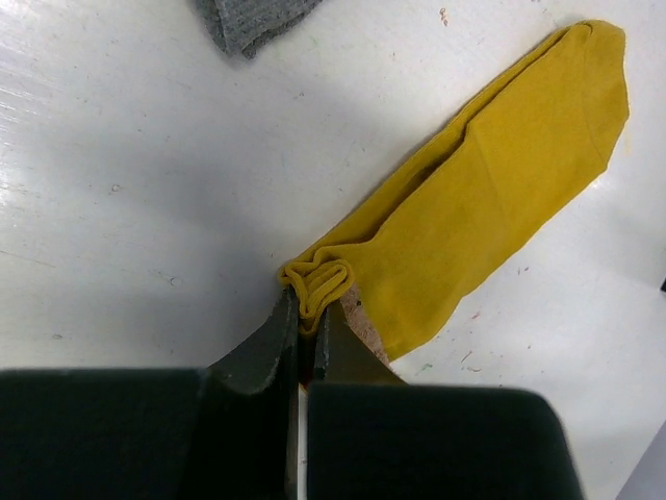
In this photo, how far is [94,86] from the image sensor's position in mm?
103

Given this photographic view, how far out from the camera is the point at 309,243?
0.15 m

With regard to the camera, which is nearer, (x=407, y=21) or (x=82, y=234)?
(x=82, y=234)

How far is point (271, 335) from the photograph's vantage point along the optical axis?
99mm

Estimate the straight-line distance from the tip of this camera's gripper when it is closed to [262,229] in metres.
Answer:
0.03

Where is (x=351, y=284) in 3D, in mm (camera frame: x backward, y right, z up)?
(-151, 7, -12)

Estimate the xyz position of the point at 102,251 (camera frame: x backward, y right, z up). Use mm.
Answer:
(-118, -67, 0)

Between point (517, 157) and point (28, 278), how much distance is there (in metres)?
0.19

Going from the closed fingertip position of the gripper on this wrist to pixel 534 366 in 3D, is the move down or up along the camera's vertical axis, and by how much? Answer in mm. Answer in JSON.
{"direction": "down", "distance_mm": 62}

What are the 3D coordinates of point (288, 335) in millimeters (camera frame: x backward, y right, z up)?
(-100, -10, -20)

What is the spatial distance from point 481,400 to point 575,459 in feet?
1.58

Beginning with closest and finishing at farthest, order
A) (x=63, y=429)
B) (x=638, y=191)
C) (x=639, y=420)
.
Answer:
(x=63, y=429) → (x=638, y=191) → (x=639, y=420)

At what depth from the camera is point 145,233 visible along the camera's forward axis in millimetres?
122

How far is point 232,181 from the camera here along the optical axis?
13.0cm

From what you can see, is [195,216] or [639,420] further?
[639,420]

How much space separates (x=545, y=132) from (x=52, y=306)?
206mm

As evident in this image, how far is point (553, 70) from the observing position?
0.573 ft

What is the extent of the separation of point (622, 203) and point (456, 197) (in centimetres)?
16.1

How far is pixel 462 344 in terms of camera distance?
8.98 inches

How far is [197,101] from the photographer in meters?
0.12

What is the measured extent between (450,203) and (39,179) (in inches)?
5.62

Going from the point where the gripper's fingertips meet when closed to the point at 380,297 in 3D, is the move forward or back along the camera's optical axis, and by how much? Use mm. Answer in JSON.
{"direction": "forward", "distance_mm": 23}

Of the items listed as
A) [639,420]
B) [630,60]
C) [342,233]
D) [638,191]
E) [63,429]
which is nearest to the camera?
[63,429]

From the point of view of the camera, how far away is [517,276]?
23.0cm

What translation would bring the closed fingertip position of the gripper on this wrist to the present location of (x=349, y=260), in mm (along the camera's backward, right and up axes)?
(-8, 13, 15)

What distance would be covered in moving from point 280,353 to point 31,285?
7.8cm

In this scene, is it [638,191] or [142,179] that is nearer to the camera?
[142,179]
